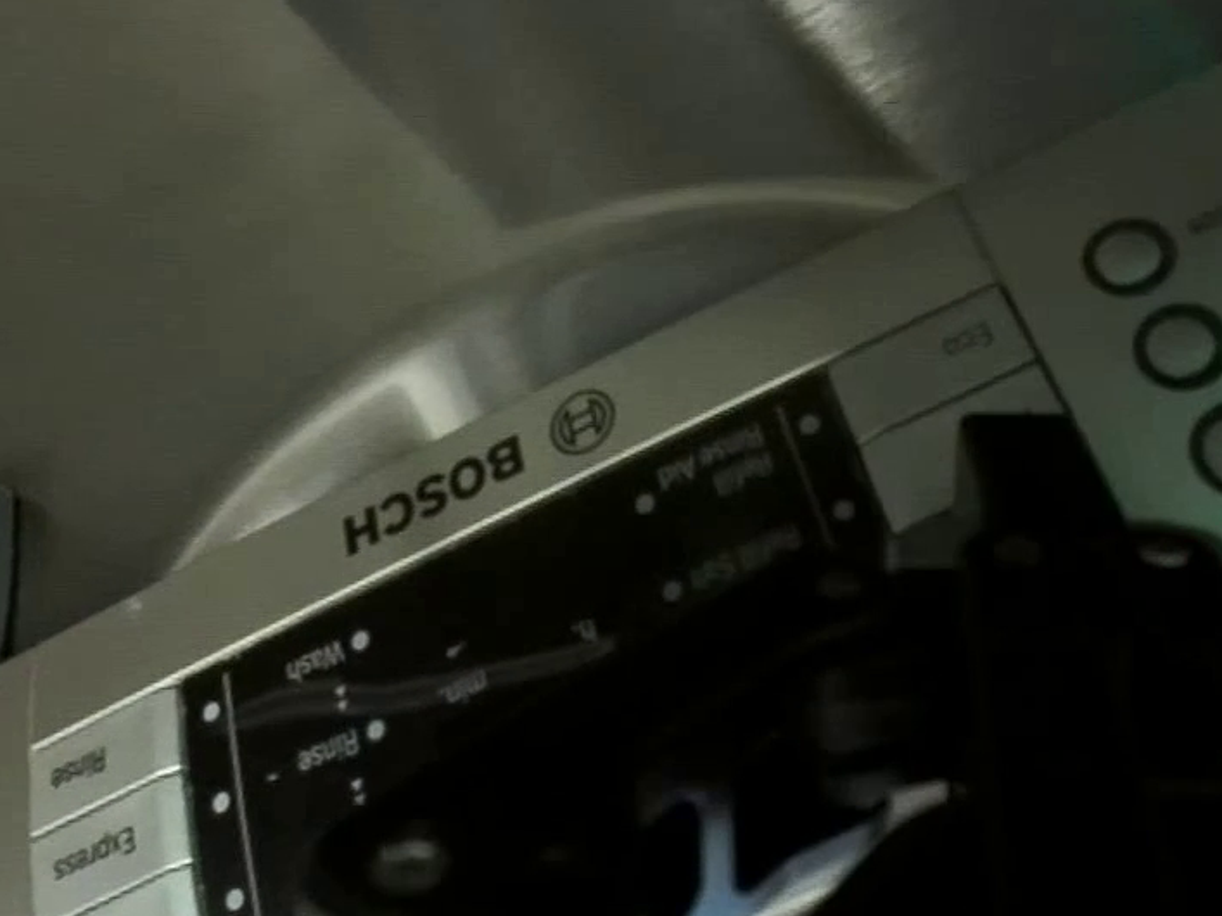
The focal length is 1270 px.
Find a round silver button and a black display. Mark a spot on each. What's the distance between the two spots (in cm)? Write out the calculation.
Round silver button: pixel (1129, 253), depth ≈ 18.7 cm
Black display: pixel (330, 706), depth ≈ 20.0 cm
Difference in the image plane ≈ 14.1 cm
Depth difference = 20.0 − 18.7 = 1.3 cm
Straight-line distance = √(difference in the image plane² + depth difference²) = √(14.1² + 1.3²) = 14.2 cm
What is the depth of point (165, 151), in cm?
32.4
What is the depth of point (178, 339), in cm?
28.3
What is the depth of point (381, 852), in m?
0.085
